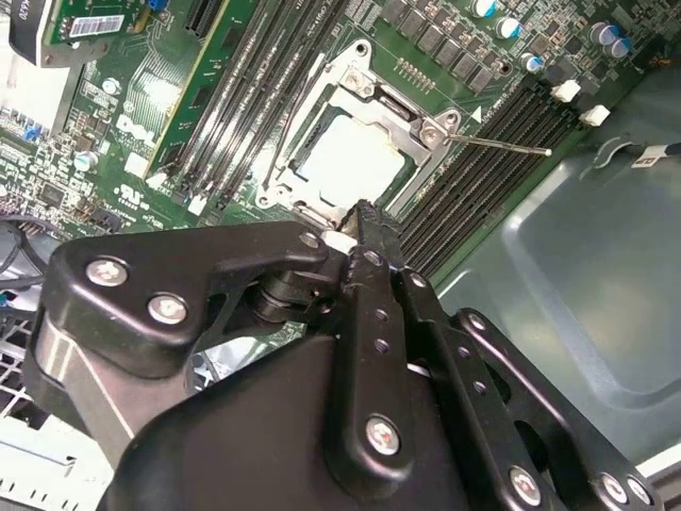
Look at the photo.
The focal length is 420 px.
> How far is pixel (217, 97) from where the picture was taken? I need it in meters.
0.205 meters
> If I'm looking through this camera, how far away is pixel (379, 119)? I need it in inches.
8.1 inches
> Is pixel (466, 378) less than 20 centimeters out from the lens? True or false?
True
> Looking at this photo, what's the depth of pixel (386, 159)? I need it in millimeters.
216 millimeters
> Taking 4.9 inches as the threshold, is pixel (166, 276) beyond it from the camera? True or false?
False
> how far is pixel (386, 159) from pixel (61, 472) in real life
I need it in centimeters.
25.6 centimeters
